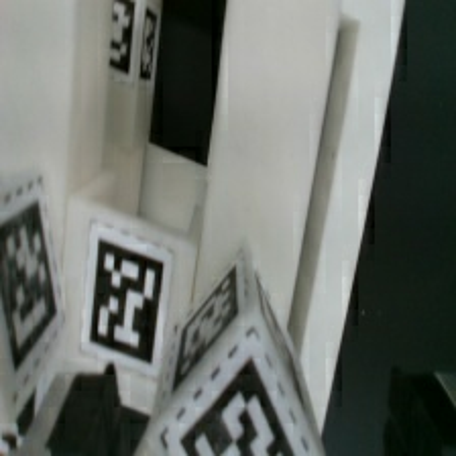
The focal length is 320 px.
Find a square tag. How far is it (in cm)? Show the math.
Location: (129, 277)
Endpoints: (86, 295), (165, 303)
Size in pixels = √((165 - 86)² + (303 - 295)²) = 79 px
Real size ≈ 2.5 cm
Distance = focal length × real size / size in pixels = 320 × 2.5 / 79 = 10.1 cm
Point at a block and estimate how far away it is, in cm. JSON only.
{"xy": [31, 294], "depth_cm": 8.7}
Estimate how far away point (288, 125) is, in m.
0.096
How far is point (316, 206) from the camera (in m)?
0.191
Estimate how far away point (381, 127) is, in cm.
17.1
